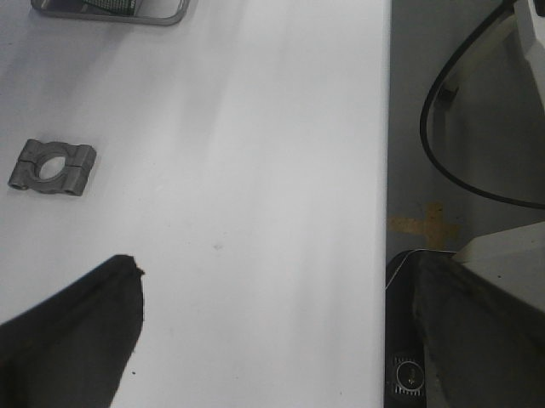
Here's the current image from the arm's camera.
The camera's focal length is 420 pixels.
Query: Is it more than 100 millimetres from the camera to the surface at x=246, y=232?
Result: yes
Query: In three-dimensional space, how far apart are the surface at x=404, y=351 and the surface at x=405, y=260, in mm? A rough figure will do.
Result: 186
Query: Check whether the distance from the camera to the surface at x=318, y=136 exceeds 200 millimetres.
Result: yes
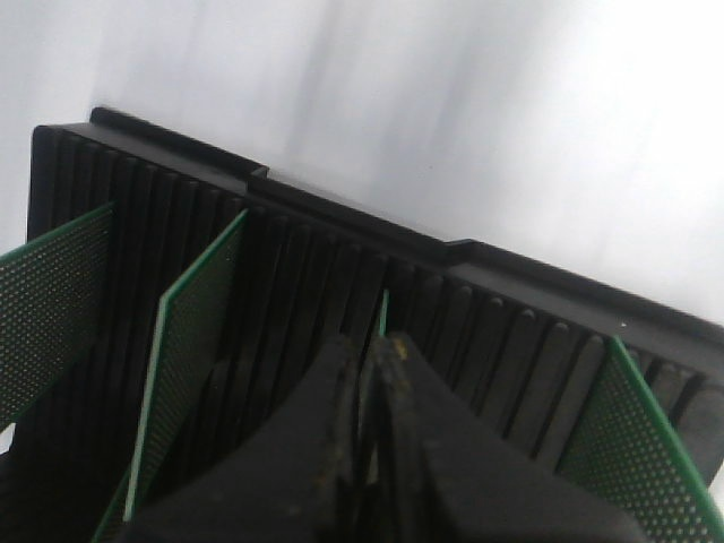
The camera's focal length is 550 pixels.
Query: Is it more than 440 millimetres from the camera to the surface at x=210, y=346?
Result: no
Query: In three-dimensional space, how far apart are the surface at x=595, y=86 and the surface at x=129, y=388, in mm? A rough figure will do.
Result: 204
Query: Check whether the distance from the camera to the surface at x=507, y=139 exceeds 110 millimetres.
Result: yes
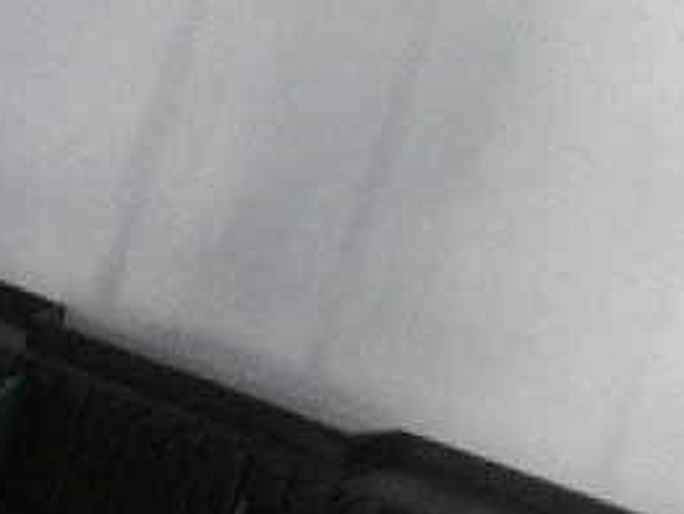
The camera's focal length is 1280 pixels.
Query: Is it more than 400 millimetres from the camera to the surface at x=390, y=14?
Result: no
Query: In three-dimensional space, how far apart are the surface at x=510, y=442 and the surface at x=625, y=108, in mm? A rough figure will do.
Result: 68
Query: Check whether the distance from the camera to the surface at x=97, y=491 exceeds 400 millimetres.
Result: no
